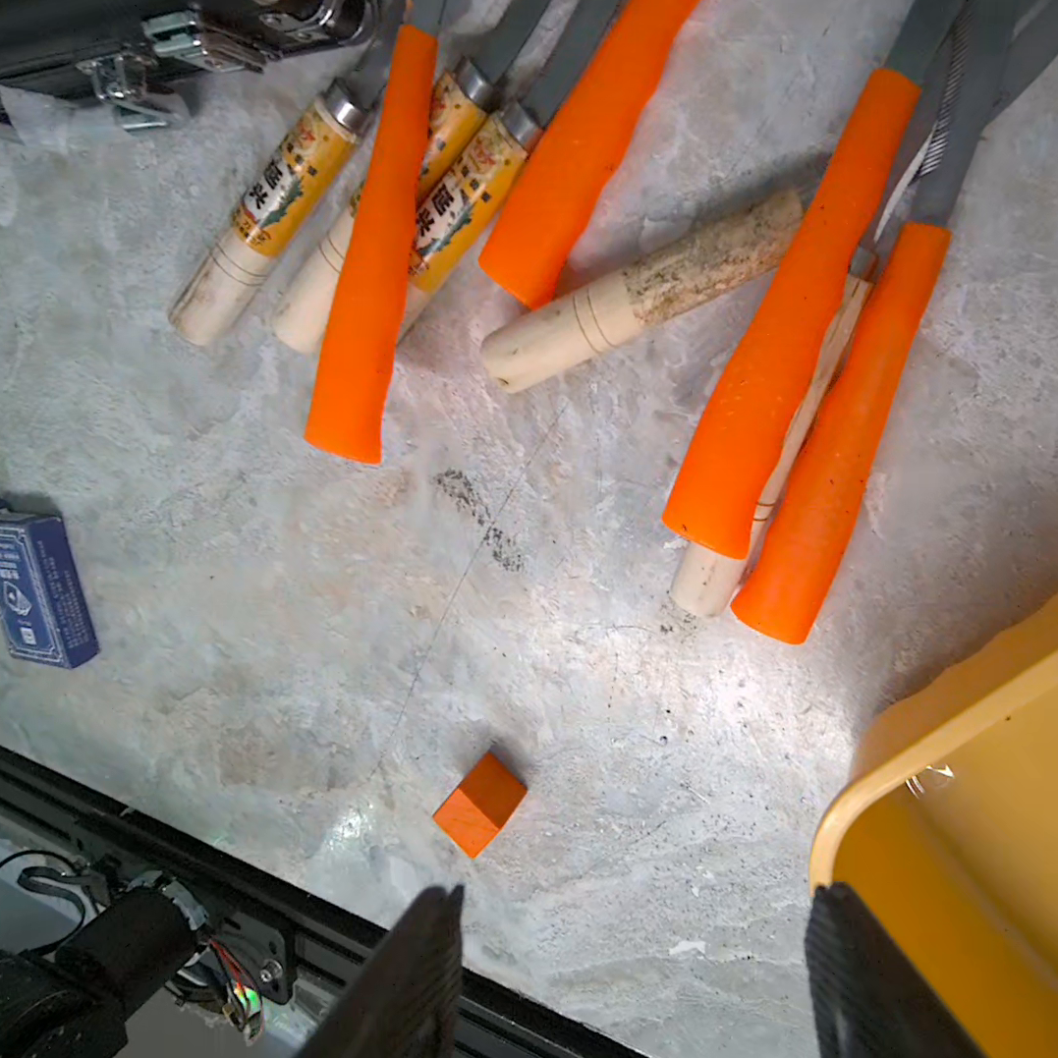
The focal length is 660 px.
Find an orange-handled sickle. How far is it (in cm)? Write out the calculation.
Position in the image: (541, 225)
Opposite edges: (563, 106), (631, 139)
Apparent span = √((631 - 563)² + (139 - 106)²) = 76 px
Physical span ≈ 2.6 cm
Distance from the camera = focal length · physical span / apparent span = 660 · 2.6 / 76 = 22.6 cm
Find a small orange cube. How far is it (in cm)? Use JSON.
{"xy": [489, 794], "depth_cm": 33.3}
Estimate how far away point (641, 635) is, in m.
0.30
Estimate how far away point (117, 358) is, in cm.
35.7
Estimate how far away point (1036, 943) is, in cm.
27.1
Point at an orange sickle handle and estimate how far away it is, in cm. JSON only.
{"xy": [784, 593], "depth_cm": 25.1}
